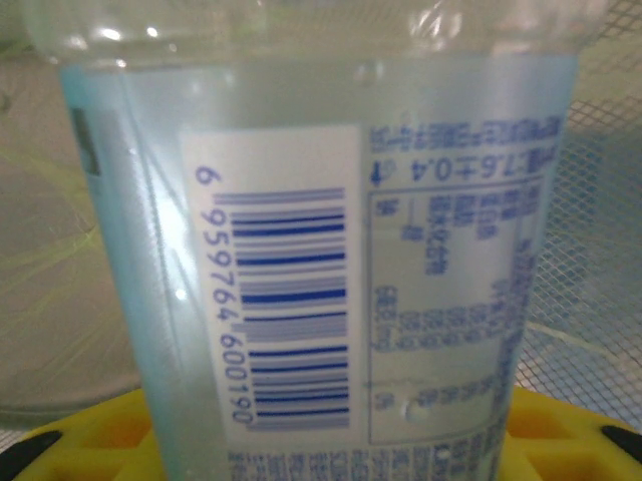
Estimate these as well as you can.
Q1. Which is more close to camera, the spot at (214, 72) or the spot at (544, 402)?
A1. The spot at (214, 72)

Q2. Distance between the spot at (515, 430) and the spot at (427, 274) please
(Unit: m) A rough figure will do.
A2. 0.04 metres

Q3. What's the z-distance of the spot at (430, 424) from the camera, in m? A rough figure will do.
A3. 0.06 metres

